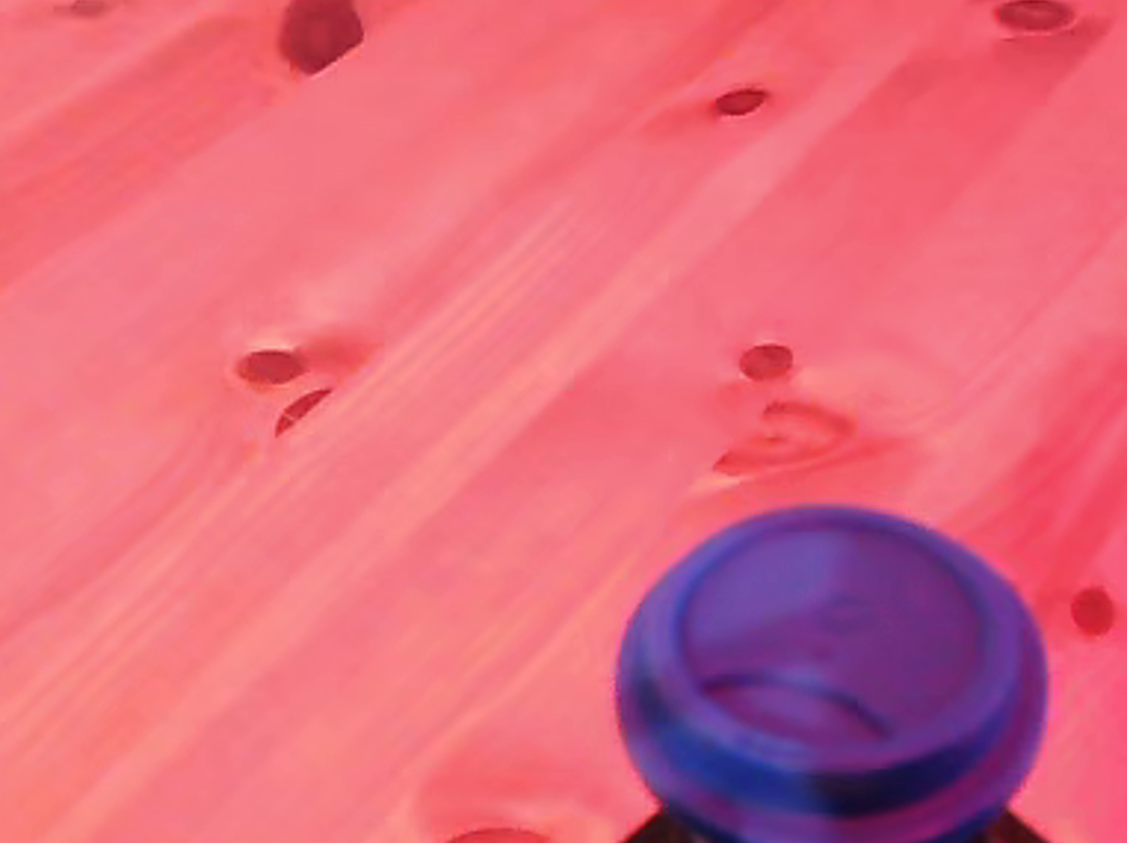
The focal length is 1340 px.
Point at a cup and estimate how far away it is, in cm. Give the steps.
Location: (832, 678)
Edges: (630, 625), (981, 829)
Apparent size = √((981 - 630)² + (829 - 625)²) = 406 px
True size ≈ 3.0 cm
Depth = focal length · true size / apparent size = 1340 · 3.0 / 406 = 9.9 cm
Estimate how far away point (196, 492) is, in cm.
32.3
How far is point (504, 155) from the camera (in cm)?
39.4
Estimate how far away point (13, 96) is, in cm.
39.8
